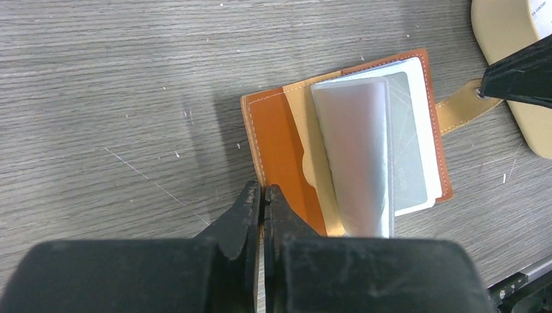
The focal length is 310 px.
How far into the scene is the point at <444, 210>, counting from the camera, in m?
0.255
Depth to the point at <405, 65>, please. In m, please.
0.187
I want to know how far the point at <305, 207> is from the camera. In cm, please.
17.1
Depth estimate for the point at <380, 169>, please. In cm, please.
15.2
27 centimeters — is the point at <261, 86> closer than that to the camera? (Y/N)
Y.
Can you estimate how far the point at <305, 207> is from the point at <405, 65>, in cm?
10.4
